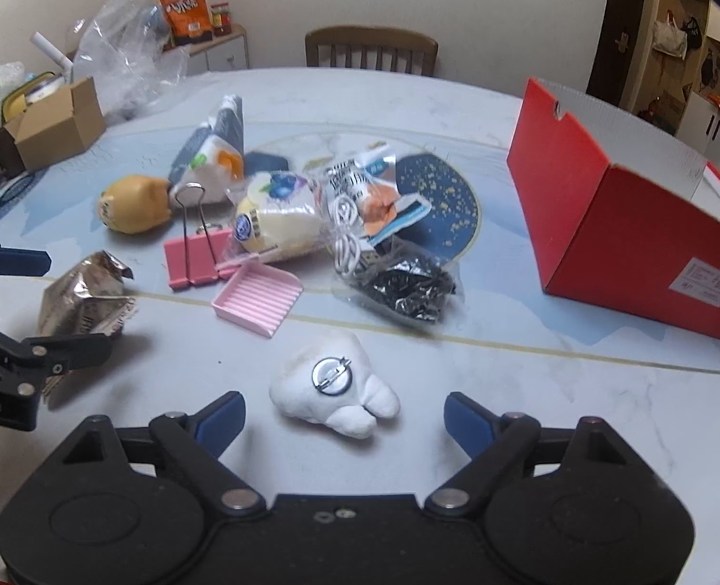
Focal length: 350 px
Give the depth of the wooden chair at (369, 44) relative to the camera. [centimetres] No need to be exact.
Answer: Depth: 102 centimetres.
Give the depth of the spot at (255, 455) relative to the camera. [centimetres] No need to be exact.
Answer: Depth: 15 centimetres.
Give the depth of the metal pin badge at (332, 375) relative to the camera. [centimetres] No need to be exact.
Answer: Depth: 16 centimetres.
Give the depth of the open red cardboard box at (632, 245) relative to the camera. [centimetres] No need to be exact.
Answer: Depth: 18 centimetres.
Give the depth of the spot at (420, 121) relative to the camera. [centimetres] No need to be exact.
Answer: Depth: 43 centimetres.
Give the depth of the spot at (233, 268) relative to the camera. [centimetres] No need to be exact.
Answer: Depth: 22 centimetres.
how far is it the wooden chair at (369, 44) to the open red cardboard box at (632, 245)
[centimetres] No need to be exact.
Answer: Roughly 119 centimetres.
